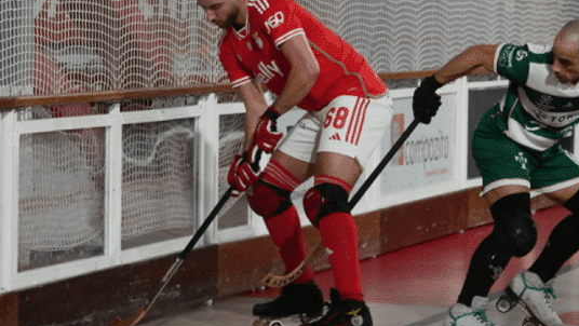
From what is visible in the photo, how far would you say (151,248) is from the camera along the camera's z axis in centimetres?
1351

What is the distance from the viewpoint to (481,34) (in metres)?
20.9

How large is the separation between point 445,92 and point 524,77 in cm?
841

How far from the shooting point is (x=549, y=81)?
11.1 m

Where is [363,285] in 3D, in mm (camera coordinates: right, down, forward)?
(408, 676, 15273)

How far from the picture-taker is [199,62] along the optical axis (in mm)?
14560

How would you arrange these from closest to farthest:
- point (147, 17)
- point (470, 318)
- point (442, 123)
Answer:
point (470, 318), point (147, 17), point (442, 123)

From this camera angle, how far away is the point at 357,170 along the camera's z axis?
38.9ft

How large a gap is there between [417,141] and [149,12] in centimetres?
516

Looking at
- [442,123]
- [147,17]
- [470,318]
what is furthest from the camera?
[442,123]

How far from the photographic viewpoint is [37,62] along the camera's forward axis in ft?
39.8

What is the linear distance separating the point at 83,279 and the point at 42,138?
2.29ft

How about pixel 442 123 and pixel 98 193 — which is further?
pixel 442 123

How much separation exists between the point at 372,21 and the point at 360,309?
274 inches

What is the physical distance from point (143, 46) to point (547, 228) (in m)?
7.16

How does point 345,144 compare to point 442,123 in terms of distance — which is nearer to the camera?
point 345,144

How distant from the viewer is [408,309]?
13847 mm

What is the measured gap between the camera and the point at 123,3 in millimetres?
13449

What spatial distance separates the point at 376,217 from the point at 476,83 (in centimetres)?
334

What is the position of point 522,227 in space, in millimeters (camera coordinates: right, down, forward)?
(953, 263, 11334)

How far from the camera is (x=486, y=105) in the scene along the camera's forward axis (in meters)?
21.0

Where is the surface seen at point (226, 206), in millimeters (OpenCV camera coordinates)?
(-337, 233, 14789)

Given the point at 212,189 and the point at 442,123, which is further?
the point at 442,123
